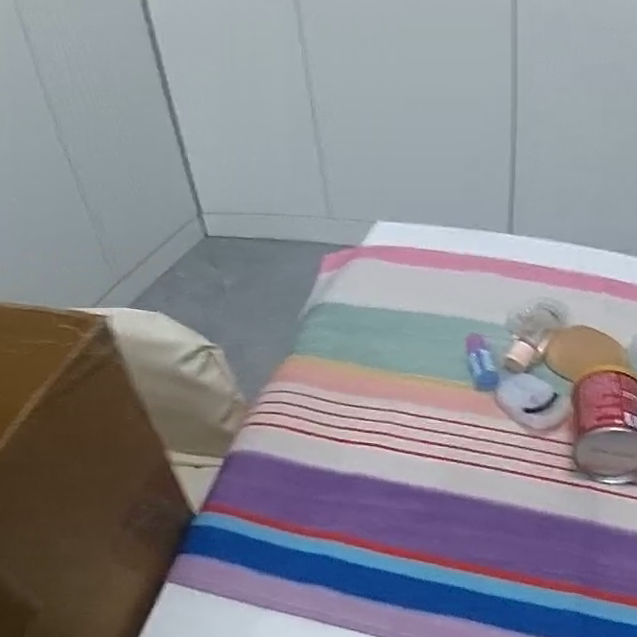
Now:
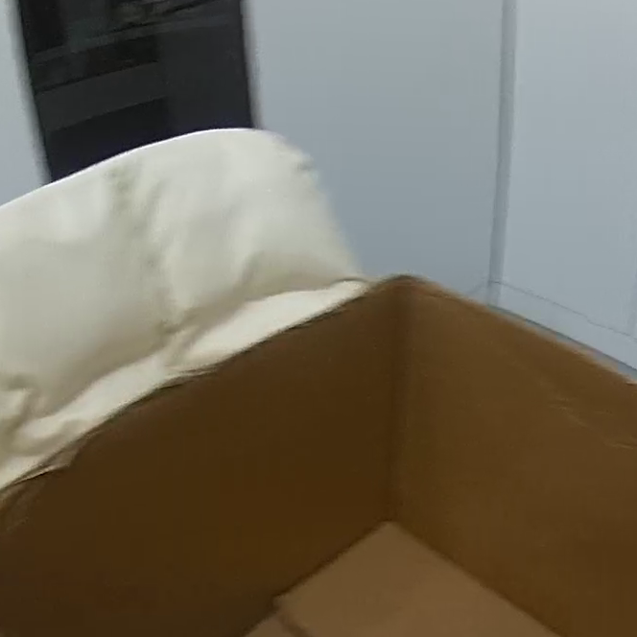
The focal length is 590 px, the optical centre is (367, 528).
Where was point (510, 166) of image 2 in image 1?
[177, 105]
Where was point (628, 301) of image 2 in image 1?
[318, 186]
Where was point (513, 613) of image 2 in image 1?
hidden
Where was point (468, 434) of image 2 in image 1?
out of view
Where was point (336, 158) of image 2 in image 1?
out of view
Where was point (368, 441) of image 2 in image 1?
out of view
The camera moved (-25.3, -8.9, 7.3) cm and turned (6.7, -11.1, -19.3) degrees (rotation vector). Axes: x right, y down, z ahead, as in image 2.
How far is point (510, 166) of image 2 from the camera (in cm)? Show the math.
Same point in image 1: (177, 105)
Lens distortion: too large to triangulate
Estimated depth ≈ 128.3 cm
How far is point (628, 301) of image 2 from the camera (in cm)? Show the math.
Same point in image 1: (318, 186)
Lens distortion: too large to triangulate
Estimated depth ≈ 128.6 cm
